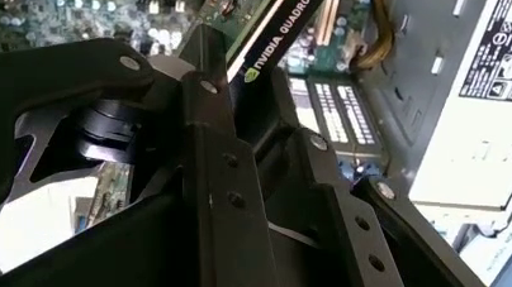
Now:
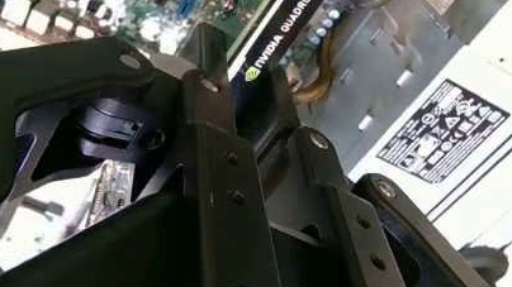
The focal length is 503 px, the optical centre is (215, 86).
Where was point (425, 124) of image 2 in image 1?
[499, 45]
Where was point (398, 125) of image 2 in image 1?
[470, 57]
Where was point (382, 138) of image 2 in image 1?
[457, 75]
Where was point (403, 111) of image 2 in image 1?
[470, 41]
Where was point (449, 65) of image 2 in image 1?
out of view
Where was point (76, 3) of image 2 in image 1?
hidden
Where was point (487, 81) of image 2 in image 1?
out of view
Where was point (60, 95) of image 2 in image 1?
on the gripper
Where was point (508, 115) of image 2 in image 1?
out of view
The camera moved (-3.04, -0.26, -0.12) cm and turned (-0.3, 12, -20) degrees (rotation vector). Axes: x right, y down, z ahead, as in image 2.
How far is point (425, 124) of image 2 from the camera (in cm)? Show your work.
Match in image 1: (499, 45)
Lens distortion: small
Without the rotation = (499, 45) rotated by (0.3, -12, 20) degrees = (373, 120)
Shift in x = 373 − 425 = -52 px
Pixels from centre = 373 − 215 = 158 px
Depth = (focal length × move right − pixels from centre × move ahead) ÷ shift = (503 × (-3.04) − 158 × (-0.12)) ÷ (-52) = (-1529.12 − (-18.96)) ÷ (-52) = -1510.16 ÷ (-52) = 29.0 cm
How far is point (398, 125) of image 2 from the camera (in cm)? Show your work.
Match in image 1: (470, 57)
Lens distortion: small
Without the rotation = (470, 57) rotated by (0.3, -12, 20) degrees = (346, 122)
Shift in x = 346 − 398 = -52 px
Pixels from centre = 346 − 215 = 131 px
Depth = (focal length × move right − pixels from centre × move ahead) ÷ shift = (503 × (-3.04) − 131 × (-0.12)) ÷ (-52) = (-1529.12 − (-15.72)) ÷ (-52) = -1513.4 ÷ (-52) = 29.1 cm
